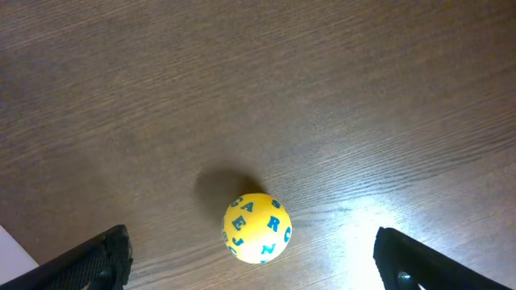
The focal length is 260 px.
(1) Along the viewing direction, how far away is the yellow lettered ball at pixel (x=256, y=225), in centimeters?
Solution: 22.8 cm
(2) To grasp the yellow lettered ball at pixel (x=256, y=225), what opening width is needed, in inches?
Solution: 2.4 in
